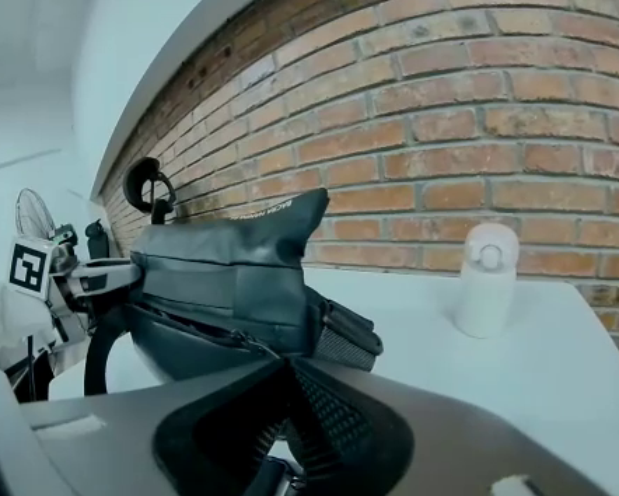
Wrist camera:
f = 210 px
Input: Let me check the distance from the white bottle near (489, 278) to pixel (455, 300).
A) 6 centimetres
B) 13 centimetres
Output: B
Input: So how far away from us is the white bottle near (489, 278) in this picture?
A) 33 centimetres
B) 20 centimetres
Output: B
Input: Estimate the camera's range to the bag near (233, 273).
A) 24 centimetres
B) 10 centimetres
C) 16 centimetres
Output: C
